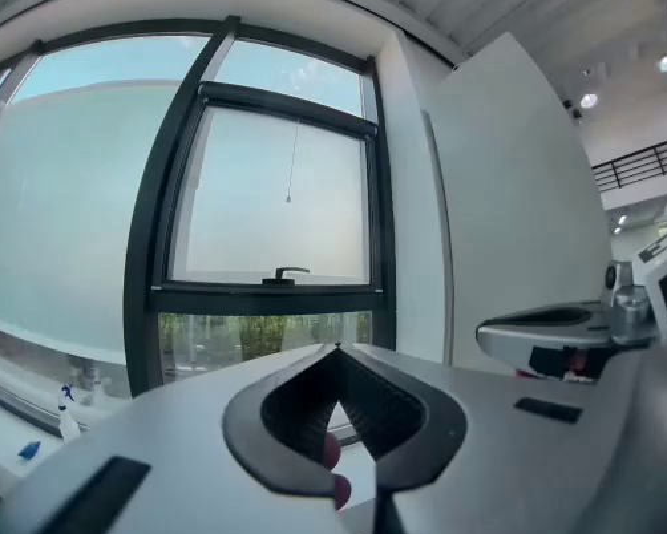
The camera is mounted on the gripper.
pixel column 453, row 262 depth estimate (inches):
21.6
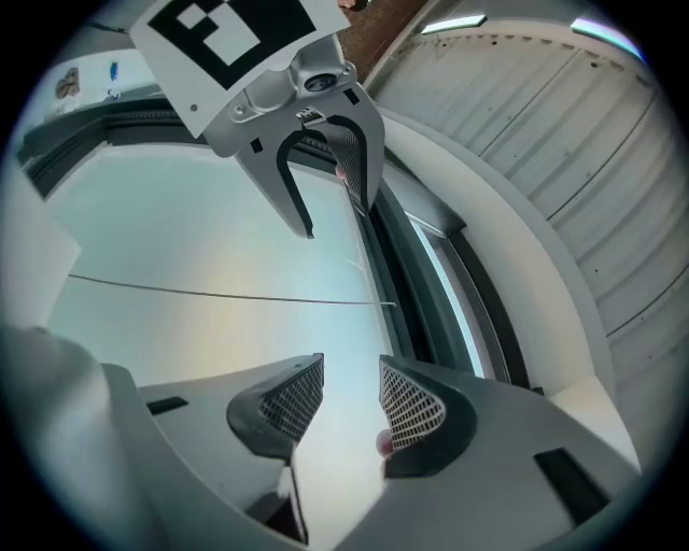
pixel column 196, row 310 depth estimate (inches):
5.8
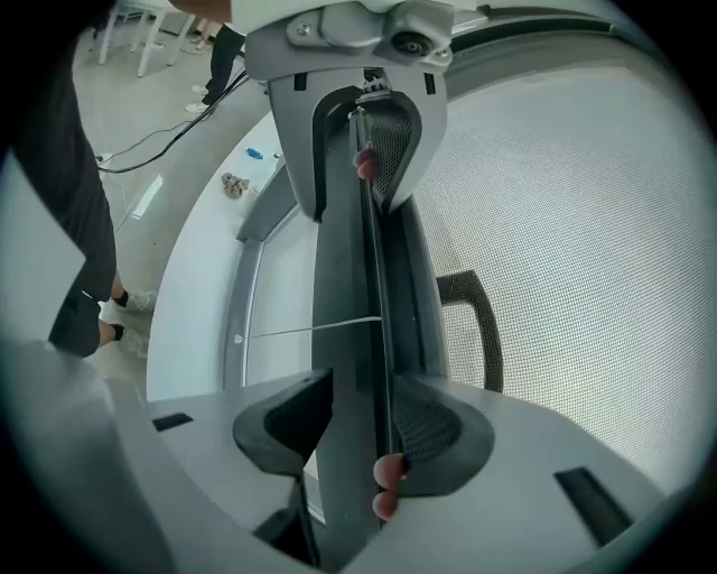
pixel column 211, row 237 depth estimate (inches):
18.2
